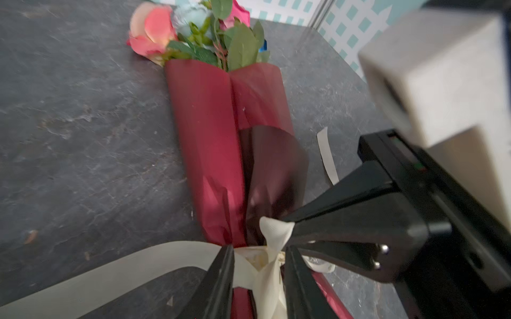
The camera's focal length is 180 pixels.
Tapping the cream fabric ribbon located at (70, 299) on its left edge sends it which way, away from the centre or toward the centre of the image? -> Toward the centre.
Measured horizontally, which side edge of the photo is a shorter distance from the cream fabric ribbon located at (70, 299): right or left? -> Left.
